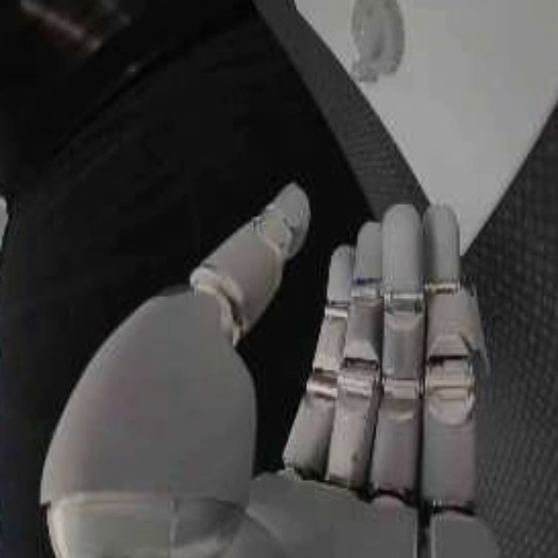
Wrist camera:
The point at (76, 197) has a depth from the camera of 102.9 centimeters.
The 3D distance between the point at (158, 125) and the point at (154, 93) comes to 18.7 centimeters.
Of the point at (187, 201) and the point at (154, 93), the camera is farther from the point at (154, 93).
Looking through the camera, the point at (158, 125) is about 102.3 centimeters away.
